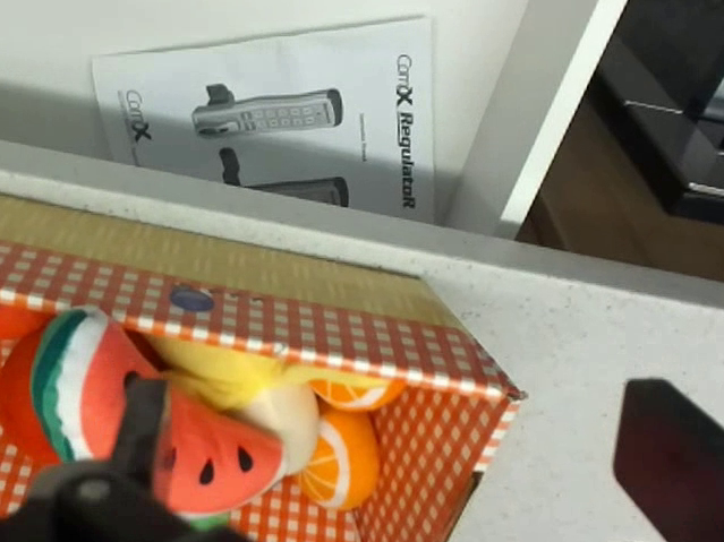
What distance separates the surface at x=250, y=249 from the camera? Answer: 393 mm
What distance separates the toy at x=237, y=447 from the camera? Answer: 342 mm
What distance separates the surface at x=384, y=534 from the camera? Answer: 424 mm
What distance separates the surface at x=360, y=336 from the camera? Answer: 335 mm
